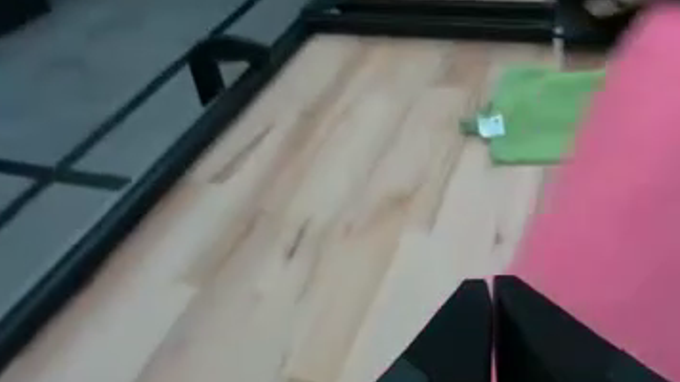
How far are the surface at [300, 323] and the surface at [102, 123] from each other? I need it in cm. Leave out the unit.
219.5
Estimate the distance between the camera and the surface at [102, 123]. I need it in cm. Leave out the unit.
243.4
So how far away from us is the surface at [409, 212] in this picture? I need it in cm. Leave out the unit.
50.3
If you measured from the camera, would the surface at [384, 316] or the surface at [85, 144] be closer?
surface at [384, 316]
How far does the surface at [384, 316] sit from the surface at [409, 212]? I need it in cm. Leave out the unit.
10.6
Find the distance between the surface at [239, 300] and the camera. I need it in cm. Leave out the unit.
46.3
